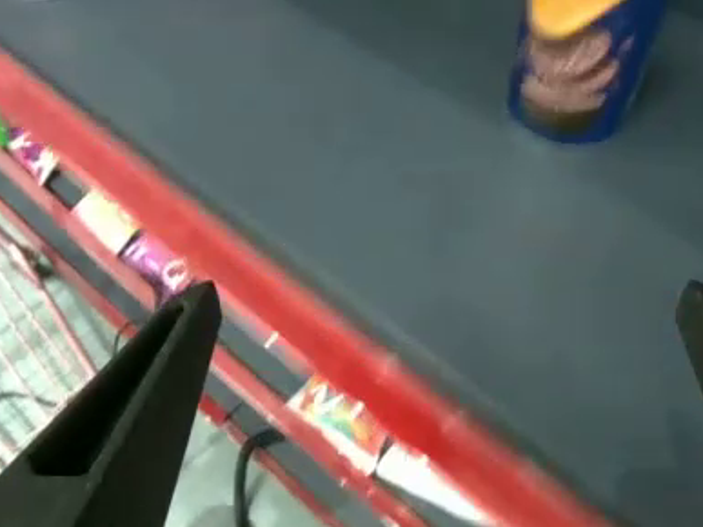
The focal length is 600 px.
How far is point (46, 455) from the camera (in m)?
0.080
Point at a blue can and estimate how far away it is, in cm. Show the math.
Pixel: (576, 75)
Edges: (519, 53), (642, 74)
Size in pixels = √((642 − 519)² + (74 − 53)²) = 125 px
Physical size ≈ 5.8 cm
Distance = focal length × physical size ÷ size in pixels = 600 × 5.8 ÷ 125 = 27.8 cm
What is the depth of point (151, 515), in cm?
9.3
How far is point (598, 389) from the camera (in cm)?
24.8
